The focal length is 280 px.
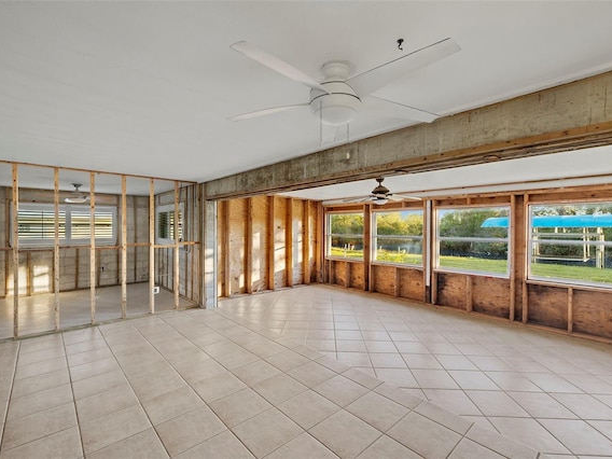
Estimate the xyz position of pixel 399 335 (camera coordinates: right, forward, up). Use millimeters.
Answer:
(1601, 4649, -1810)

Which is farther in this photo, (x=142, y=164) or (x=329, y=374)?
(x=142, y=164)

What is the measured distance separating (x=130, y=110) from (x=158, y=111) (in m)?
0.23

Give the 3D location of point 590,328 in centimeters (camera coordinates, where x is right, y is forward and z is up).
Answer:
(499, 463, -172)

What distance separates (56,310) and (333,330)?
4.67m

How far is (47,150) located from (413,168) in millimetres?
4582

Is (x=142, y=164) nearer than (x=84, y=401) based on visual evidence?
No

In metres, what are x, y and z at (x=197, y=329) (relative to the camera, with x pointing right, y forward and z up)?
(-1.89, 4.93, -1.75)

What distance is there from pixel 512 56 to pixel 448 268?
588cm

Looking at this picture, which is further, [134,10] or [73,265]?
[73,265]

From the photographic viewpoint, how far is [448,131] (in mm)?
2324

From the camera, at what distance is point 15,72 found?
1839mm

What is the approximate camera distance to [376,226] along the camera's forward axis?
8098 mm

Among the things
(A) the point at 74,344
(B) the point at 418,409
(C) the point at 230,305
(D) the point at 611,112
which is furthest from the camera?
(C) the point at 230,305

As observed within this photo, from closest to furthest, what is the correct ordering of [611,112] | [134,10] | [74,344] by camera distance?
[134,10], [611,112], [74,344]

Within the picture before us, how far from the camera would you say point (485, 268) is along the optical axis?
6016 mm

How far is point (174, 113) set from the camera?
247 centimetres

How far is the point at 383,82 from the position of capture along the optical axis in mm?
1381

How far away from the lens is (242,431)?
7.96 ft

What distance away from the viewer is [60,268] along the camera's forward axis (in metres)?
7.77

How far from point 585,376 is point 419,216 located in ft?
14.6

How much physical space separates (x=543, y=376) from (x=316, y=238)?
6.68m

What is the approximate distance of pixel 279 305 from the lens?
6515 millimetres
